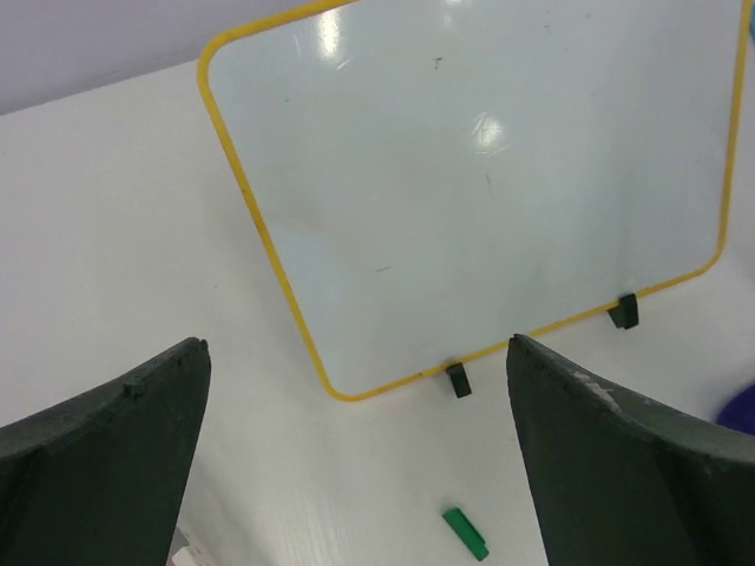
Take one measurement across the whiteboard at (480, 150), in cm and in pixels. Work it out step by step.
Physical size ≈ 34.2 cm
Opposite edges: (258, 227), (738, 62)
Size in pixels = √((738 − 258)² + (227 − 62)²) = 508 px
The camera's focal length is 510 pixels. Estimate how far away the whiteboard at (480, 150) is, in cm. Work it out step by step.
Distance from the camera = focal length × physical size / size in pixels = 510 × 34.2 / 508 = 34.3 cm
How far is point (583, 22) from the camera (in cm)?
30.9
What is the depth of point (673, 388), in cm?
41.6
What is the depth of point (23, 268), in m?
0.526
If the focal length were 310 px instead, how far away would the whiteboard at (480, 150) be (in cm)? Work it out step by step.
Distance from the camera = focal length × physical size / size in pixels = 310 × 34.2 / 508 = 20.9 cm
